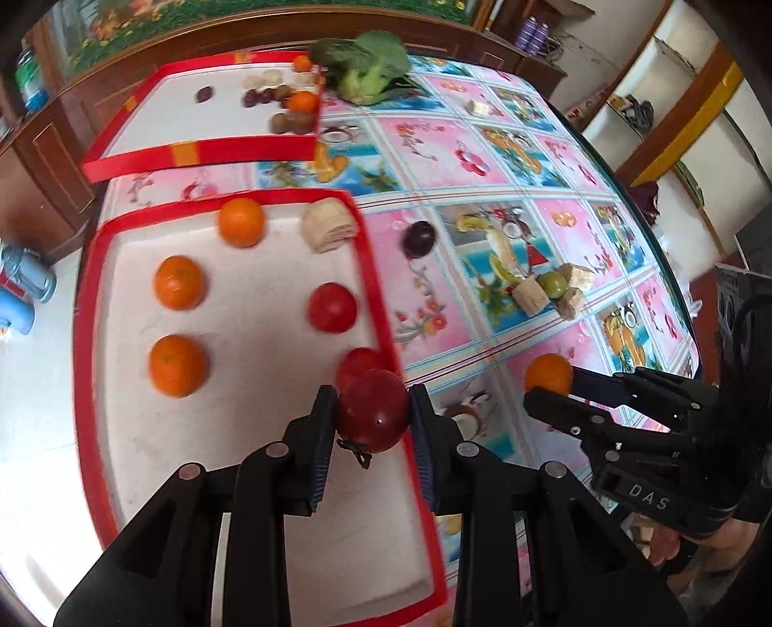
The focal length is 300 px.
Question: In this wrist-camera image, is the dark red tomato located at (331,303) closer to the camera than the green leafy vegetable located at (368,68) or farther from it?
Answer: closer

Question: Would the dark red tomato located at (331,303) turn out narrow enough for fingers spreading to 0.5 inches? (yes/no)
Answer: no

Question: Which way in the image, up or down, should the robot move the red tray located at (288,146) to put it at the dark red tomato located at (331,303)?
Answer: down

